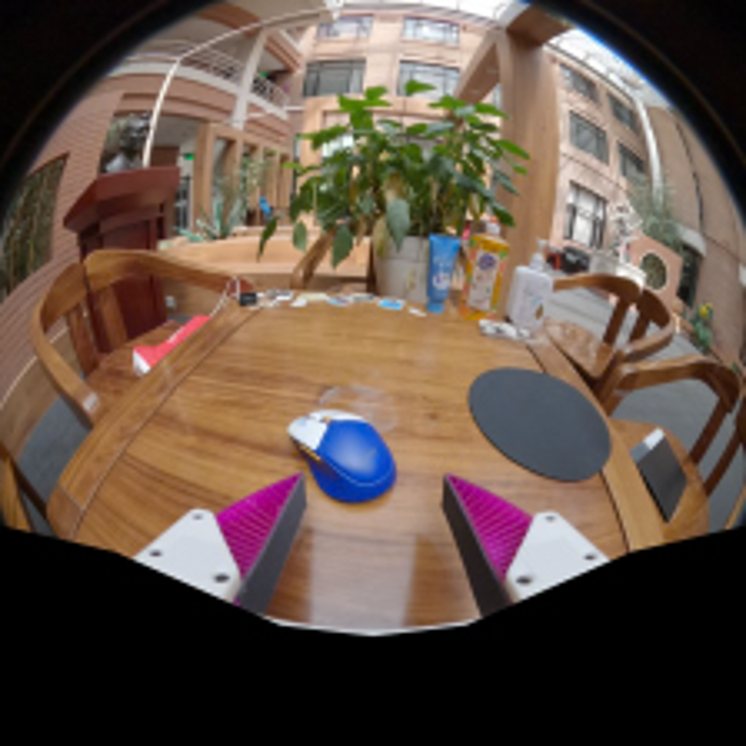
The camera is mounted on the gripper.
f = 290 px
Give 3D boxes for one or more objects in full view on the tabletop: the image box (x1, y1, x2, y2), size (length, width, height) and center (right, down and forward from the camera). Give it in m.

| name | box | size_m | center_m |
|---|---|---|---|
| blue computer mouse | [290, 410, 396, 503] | [0.088, 0.054, 0.040] | [-0.025, 0.067, 0.231] |

